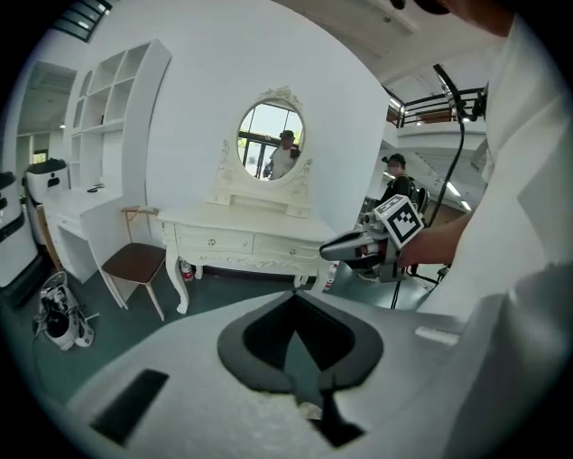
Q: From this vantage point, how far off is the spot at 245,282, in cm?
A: 150.8
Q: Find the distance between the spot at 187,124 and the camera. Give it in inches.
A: 29.8
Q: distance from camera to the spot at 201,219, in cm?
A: 65.9
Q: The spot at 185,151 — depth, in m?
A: 0.842
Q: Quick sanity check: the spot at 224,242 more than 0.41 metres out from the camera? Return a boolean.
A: true
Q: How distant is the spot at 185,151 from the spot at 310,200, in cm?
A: 112.3
